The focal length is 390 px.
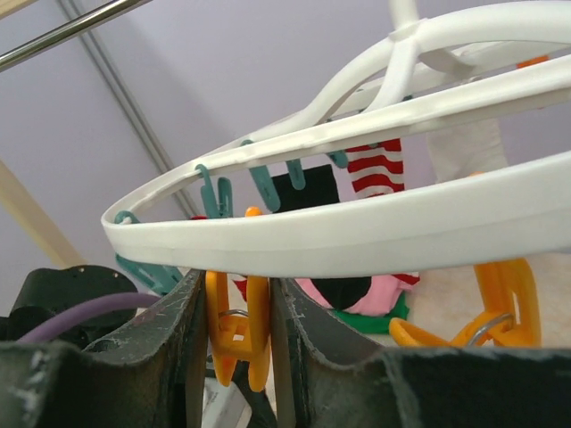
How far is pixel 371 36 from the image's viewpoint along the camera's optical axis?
61.8cm

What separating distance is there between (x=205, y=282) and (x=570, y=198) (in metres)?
0.096

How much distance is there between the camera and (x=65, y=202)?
780 millimetres

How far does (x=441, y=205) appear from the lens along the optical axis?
93 mm

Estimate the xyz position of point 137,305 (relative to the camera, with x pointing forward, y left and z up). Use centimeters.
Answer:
(22.6, 9.0, -5.6)

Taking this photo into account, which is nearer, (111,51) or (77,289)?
(77,289)

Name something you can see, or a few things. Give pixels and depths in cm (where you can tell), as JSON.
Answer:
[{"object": "orange clip", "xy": [235, 330], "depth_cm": 13.6}, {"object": "striped sock", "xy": [375, 169]}, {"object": "black sock", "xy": [306, 193]}, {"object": "white sock", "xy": [467, 147]}]

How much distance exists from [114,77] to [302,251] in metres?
0.888

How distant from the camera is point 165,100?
845mm

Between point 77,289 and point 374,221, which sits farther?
point 77,289

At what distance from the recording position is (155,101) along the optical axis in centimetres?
85.9

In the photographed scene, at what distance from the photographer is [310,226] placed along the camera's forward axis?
10.6 cm

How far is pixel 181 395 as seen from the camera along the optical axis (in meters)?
0.076

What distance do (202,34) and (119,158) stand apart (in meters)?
0.359

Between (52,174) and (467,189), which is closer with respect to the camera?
(467,189)

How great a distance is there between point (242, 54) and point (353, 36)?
20.6cm

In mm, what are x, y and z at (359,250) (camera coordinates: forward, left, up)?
(101, -19, -9)

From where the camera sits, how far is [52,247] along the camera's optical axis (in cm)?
36.2
